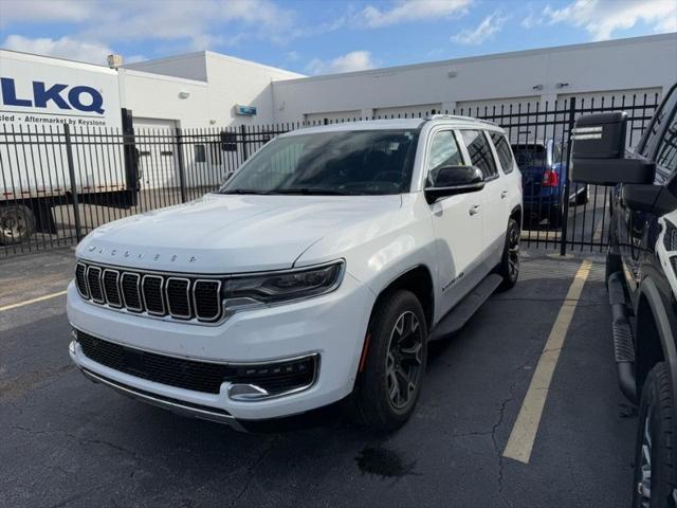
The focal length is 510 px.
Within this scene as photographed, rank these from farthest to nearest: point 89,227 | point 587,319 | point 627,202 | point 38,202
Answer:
1. point 89,227
2. point 38,202
3. point 587,319
4. point 627,202

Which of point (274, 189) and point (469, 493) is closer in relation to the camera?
point (469, 493)

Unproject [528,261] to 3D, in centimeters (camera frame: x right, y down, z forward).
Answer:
(292, 12, 777)

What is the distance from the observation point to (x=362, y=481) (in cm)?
269

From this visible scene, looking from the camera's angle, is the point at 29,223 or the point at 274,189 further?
the point at 29,223

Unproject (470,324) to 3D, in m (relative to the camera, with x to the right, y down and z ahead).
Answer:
(1.30, 0.69, 4.98)

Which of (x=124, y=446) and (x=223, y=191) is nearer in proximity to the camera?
(x=124, y=446)

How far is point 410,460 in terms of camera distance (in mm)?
2852

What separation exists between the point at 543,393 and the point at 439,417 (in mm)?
861

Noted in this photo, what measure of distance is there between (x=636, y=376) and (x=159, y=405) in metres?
2.39

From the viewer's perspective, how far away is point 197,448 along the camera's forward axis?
3.04m

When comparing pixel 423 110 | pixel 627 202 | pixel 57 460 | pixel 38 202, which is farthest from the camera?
pixel 423 110

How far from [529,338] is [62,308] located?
5.21 metres

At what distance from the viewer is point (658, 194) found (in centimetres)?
211

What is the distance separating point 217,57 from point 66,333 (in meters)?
20.9

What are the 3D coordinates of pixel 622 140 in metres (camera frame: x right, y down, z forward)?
(1.29, -0.52, 2.29)

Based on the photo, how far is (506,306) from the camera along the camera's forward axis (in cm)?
556

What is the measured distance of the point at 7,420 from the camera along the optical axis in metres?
3.47

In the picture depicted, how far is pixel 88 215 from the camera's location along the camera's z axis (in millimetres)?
14250

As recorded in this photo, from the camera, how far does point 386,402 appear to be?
2816mm

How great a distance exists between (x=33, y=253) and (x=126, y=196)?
9.53ft

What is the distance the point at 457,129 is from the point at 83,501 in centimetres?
386

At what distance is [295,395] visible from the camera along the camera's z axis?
2.38m
